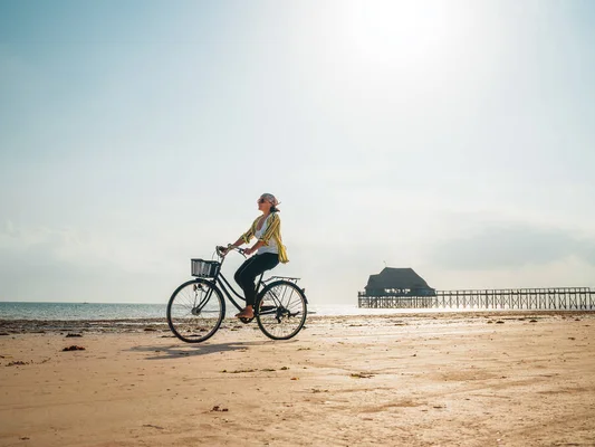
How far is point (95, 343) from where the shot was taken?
26.4 feet

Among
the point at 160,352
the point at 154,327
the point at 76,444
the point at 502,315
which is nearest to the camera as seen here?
the point at 76,444

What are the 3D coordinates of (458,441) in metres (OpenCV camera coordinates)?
(0.74, 1.01, 2.37)

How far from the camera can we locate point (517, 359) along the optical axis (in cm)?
528

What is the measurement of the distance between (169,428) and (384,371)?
244 cm

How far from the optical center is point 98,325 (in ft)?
51.6

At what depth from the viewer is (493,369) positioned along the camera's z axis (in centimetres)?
459

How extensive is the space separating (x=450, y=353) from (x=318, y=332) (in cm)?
486

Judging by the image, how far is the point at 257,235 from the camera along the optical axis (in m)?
8.68

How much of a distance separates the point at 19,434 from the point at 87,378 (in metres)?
1.88

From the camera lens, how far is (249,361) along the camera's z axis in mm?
5567

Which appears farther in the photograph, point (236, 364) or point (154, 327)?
point (154, 327)

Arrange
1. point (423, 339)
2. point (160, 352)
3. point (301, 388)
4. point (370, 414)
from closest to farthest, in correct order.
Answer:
1. point (370, 414)
2. point (301, 388)
3. point (160, 352)
4. point (423, 339)

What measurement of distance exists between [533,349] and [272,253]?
423cm

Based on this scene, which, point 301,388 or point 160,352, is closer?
point 301,388

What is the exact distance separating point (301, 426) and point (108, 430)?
39.5 inches

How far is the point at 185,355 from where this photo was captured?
245 inches

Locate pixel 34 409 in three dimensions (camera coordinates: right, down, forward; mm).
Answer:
(-1658, 1171, 3207)

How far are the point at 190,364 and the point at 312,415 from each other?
2703mm

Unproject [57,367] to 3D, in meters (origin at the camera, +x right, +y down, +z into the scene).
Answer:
(-2.44, 1.46, 5.18)

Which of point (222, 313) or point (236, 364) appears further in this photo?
point (222, 313)

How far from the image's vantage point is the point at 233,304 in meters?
8.69

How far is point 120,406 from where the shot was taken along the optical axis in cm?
326
